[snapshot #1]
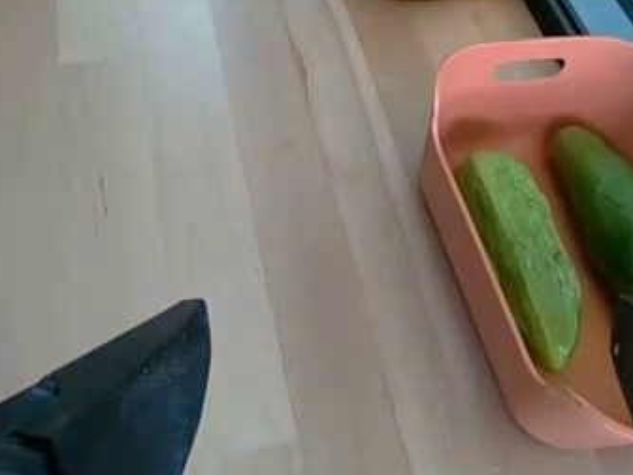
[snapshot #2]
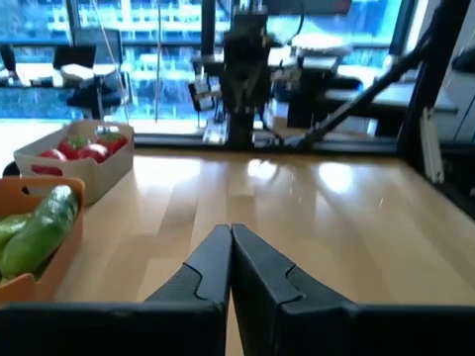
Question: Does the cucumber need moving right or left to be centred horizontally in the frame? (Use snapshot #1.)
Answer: left

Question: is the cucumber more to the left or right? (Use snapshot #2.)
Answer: left

